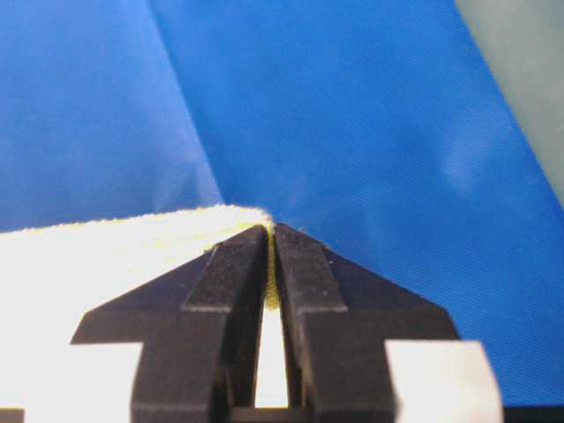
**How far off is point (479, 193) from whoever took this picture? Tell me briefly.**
Seen from the camera, point (479, 193) lies at a depth of 10.6 inches.

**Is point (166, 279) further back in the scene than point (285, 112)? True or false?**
false

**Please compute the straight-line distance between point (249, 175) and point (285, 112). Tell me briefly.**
Point (249, 175) and point (285, 112) are 1.4 inches apart.

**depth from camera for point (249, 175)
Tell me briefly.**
The camera is separated from point (249, 175) by 10.5 inches.

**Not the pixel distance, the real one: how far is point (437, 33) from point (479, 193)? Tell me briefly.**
Straight-line distance, point (437, 33) to point (479, 193): 3.4 inches.

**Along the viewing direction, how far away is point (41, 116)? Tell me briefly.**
The z-distance from the camera to point (41, 116) is 10.7 inches.

